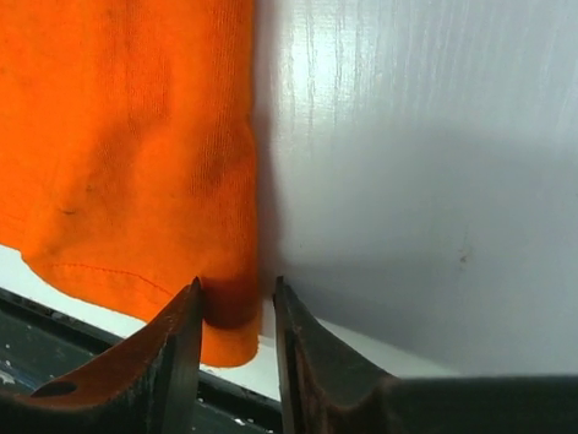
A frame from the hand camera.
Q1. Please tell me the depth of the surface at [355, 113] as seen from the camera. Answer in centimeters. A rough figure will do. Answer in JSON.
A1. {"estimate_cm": 11}

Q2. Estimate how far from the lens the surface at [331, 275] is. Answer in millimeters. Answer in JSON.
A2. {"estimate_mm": 138}

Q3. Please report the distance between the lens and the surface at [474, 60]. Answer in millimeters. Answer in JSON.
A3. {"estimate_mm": 94}

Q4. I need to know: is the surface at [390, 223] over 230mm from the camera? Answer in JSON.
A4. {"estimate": false}

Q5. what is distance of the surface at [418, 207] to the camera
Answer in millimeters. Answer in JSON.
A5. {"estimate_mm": 115}

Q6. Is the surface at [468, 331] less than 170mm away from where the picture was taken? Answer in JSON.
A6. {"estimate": true}

